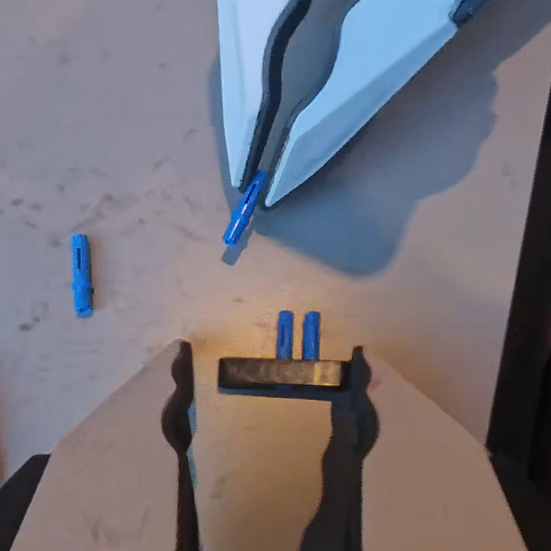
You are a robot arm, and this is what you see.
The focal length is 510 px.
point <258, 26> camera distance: 0.142 m
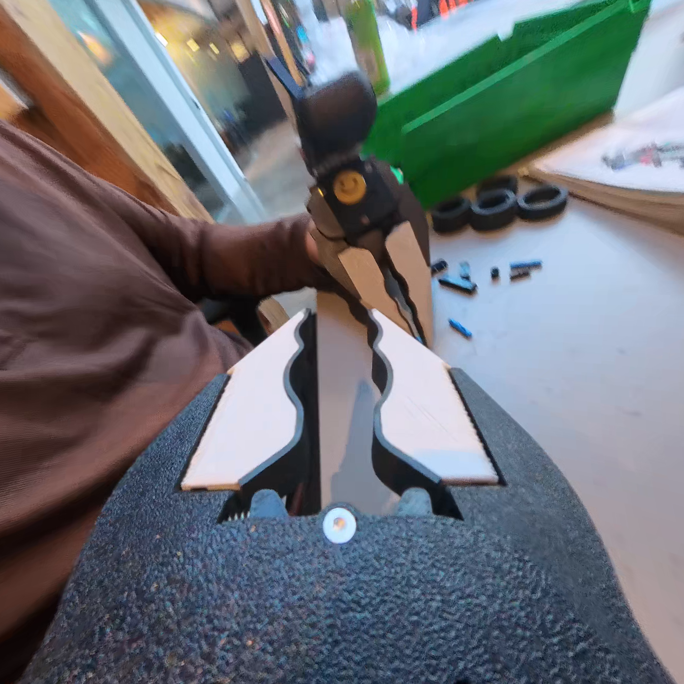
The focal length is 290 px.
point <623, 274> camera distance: 0.213 m
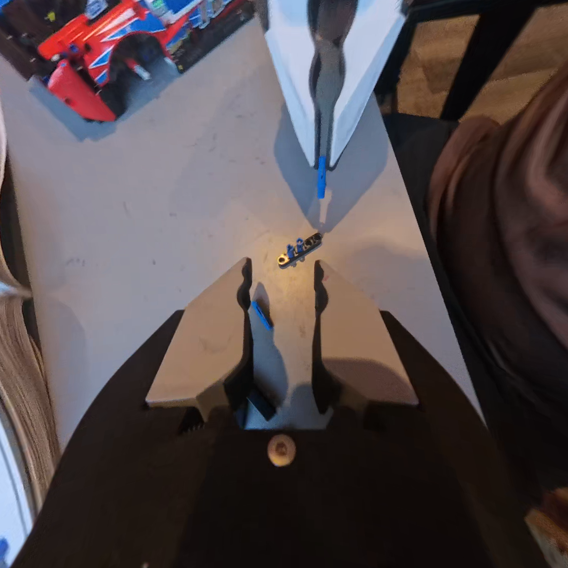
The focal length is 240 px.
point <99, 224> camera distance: 0.202 m
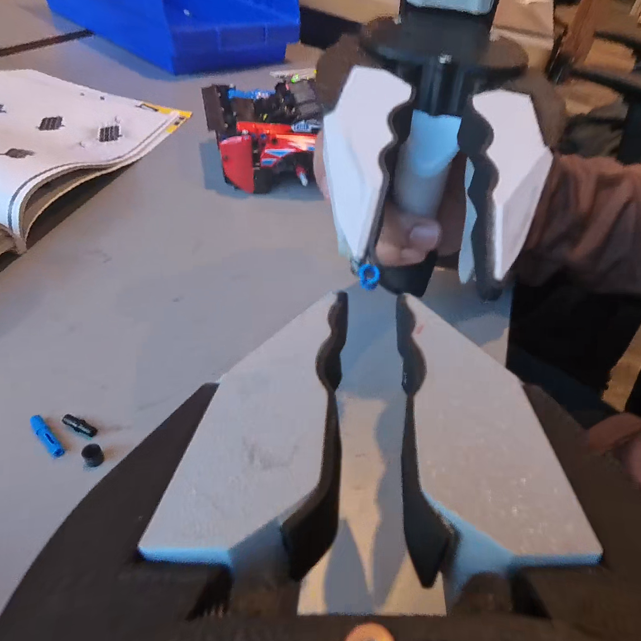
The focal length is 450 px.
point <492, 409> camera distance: 0.084 m
